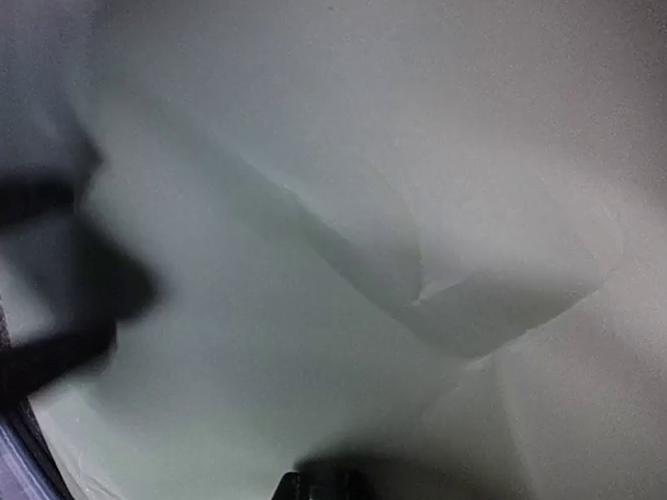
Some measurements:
Operator: how far is point <321, 160> from point <629, 335> in real life
Give it in cm.
Robot: 6.0 centimeters
Operator: how far is point <129, 331> from point <468, 112> in real life
Give it in cm.
Robot: 10.7 centimeters
Operator: how far is point <244, 397> from point <525, 255> in real life
Give it in cm.
Robot: 6.8 centimeters
Operator: Report the depth value at point <129, 331>. Give it in cm.
Robot: 11.6 centimeters
Operator: Find the distance between point <244, 397> and the camera. Give it in cm.
Robot: 9.5 centimeters
